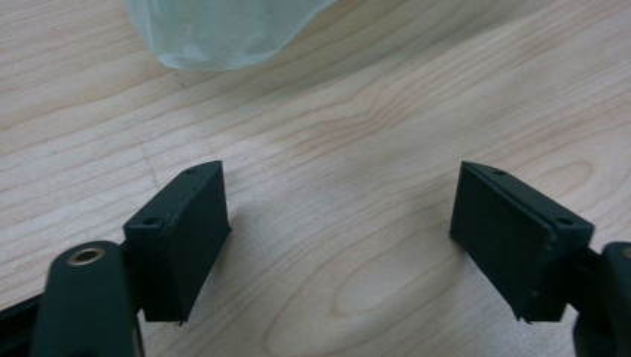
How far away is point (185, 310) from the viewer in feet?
0.22

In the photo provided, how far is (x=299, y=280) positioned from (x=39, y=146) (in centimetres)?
10.6

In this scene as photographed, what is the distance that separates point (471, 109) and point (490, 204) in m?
0.06

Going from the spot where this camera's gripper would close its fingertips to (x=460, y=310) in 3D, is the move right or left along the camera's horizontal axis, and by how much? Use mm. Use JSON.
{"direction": "right", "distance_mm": 31}

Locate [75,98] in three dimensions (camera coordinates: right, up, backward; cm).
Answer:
(-9.4, 3.1, -12.6)

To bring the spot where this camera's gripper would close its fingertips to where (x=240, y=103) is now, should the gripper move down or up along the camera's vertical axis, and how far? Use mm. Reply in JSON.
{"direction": "up", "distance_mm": 36}

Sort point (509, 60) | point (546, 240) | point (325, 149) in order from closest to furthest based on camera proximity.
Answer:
point (546, 240) < point (325, 149) < point (509, 60)

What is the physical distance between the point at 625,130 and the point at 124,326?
16.8cm

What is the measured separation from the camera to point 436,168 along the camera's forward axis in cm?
11.2

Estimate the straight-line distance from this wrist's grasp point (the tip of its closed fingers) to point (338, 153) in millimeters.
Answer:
15

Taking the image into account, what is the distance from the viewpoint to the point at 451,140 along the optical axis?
0.386ft

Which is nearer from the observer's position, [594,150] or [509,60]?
[594,150]

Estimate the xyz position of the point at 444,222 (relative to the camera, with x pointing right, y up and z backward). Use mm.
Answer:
(42, -14, -104)

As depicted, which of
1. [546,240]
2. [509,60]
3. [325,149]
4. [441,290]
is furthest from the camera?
[509,60]

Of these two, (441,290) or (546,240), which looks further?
(441,290)

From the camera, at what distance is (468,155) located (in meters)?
0.12

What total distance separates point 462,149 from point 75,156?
13.9 cm

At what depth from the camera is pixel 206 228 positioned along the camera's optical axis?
0.08m

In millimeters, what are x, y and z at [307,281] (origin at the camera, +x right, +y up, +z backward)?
(-2, -31, -95)

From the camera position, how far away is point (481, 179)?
7.8cm

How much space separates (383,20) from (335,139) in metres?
0.07

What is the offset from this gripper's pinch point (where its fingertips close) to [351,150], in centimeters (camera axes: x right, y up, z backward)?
(0.3, 1.6, -0.3)

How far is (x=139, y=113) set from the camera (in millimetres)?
123

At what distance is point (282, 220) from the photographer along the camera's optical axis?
0.341ft

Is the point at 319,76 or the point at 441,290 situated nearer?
the point at 441,290

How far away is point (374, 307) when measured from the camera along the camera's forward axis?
92 mm

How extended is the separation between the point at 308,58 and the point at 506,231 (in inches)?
3.96
